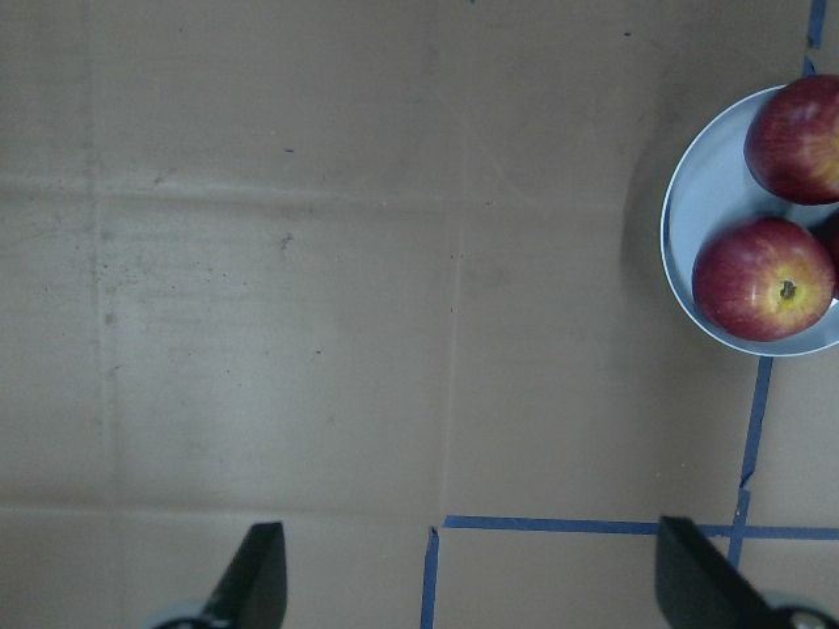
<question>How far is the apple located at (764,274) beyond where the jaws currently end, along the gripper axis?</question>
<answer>Approx. 0.208 metres</answer>
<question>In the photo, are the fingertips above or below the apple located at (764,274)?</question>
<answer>Below</answer>
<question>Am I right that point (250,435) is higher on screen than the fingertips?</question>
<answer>Yes</answer>
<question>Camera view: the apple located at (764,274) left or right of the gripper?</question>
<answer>Right</answer>
